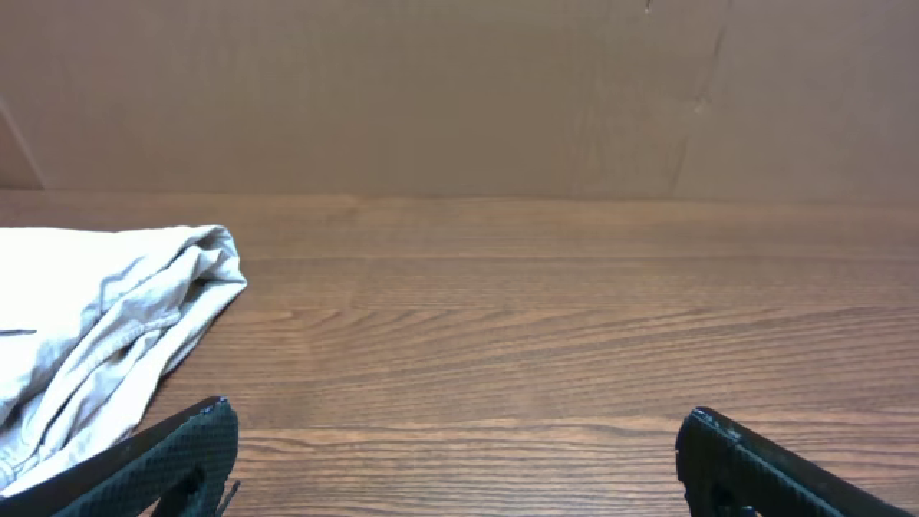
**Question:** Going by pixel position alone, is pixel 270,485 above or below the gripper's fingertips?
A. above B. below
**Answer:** B. below

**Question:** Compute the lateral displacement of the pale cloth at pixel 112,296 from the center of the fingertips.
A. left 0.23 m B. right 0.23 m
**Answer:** A. left 0.23 m

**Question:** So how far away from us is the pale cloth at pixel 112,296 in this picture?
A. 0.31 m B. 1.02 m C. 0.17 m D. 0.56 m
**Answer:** A. 0.31 m

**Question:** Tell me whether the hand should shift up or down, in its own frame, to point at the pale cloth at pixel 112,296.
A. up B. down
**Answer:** B. down

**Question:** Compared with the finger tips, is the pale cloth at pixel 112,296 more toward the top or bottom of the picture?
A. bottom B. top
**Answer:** B. top

